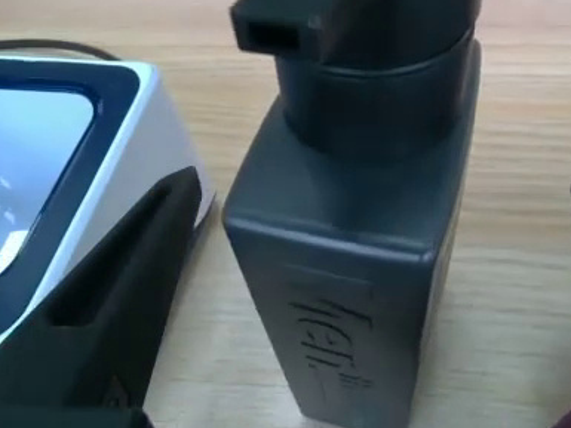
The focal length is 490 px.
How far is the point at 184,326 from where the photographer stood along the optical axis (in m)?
0.18

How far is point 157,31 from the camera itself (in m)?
0.31

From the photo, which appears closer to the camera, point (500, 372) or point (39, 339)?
point (39, 339)

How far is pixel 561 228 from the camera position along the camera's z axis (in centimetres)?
18.3

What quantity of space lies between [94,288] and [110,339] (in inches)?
0.51

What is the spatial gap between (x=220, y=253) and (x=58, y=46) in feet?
0.63

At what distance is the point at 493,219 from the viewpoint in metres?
0.19

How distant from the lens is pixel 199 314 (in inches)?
7.33

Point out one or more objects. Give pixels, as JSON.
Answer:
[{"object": "scanner", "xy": [15, 188]}, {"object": "dark bottle", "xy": [356, 304]}]

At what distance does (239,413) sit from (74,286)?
9.4 cm

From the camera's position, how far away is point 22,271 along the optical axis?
0.437 ft

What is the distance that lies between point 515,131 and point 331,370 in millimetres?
162

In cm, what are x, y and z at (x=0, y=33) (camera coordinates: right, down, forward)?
(-17.7, -11.4, 32.7)

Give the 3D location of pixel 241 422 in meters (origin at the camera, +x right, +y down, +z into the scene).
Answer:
(-0.014, 0.067, 0.161)

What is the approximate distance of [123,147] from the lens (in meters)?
0.15

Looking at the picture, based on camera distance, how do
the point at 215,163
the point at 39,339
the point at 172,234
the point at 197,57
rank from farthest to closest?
the point at 197,57, the point at 215,163, the point at 172,234, the point at 39,339

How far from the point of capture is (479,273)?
0.18m

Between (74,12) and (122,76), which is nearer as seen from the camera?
(122,76)
